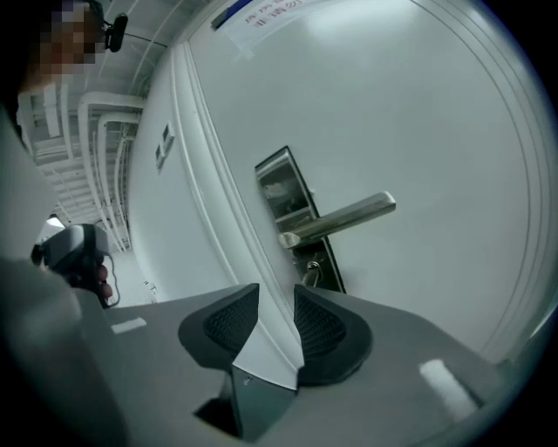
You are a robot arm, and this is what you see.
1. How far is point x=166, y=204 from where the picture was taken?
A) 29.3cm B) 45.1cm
B
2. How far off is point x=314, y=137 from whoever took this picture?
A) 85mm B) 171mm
B
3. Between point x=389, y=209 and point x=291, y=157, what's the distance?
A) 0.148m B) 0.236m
A
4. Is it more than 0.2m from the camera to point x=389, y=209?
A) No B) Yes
A
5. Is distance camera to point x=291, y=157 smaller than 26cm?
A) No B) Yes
B
